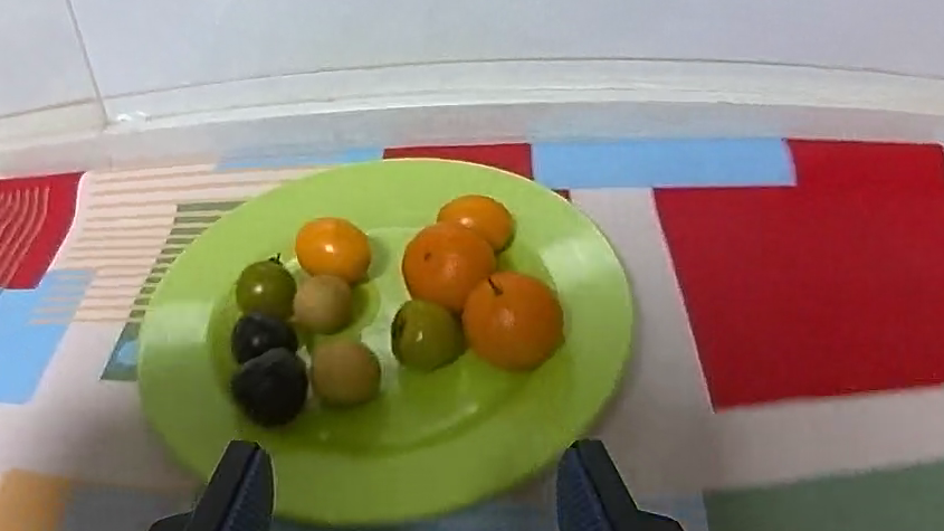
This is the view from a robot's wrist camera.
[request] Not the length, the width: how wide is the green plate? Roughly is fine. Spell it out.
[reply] Twenty-one centimetres
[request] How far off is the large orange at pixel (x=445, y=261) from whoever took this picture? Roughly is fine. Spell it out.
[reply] Twenty-nine centimetres
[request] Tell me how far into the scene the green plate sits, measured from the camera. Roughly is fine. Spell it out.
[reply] Twenty-five centimetres
